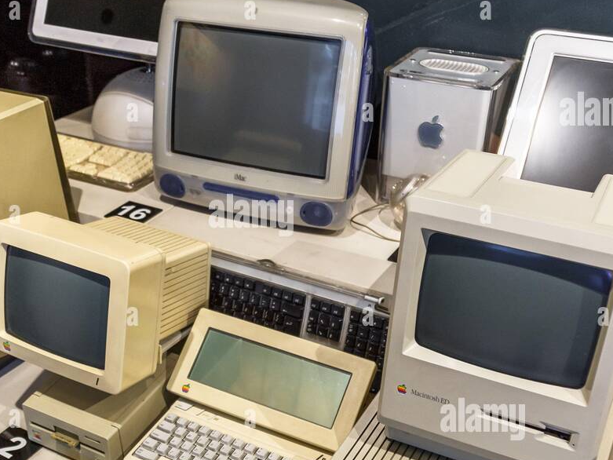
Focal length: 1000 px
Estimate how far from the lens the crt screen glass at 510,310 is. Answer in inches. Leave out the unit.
40.5
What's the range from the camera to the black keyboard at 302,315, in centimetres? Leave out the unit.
134.9
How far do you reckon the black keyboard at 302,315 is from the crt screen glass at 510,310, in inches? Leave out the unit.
14.9
